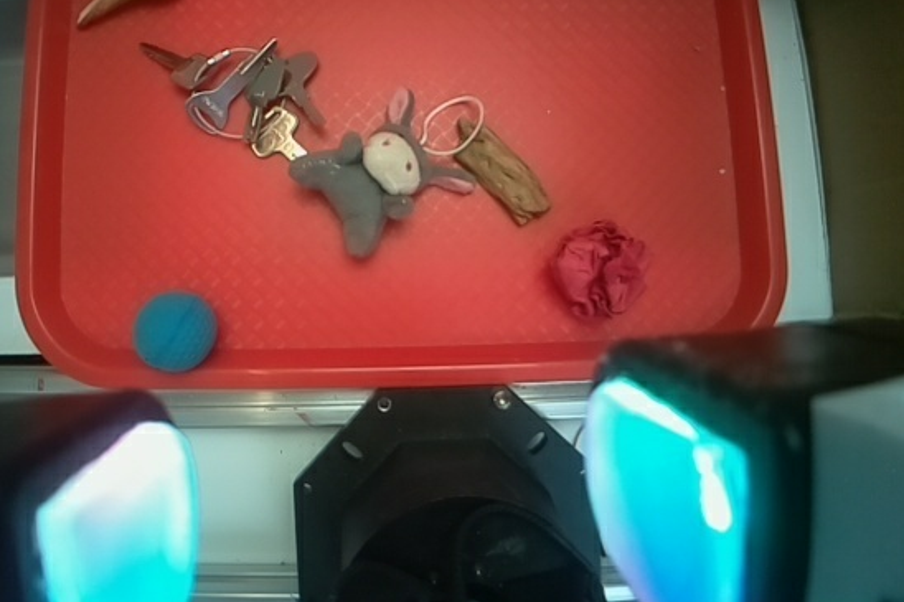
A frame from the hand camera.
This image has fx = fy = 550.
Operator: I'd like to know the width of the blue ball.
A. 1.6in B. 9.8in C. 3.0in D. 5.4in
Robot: A
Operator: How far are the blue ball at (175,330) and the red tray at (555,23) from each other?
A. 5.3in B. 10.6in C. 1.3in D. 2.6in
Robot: B
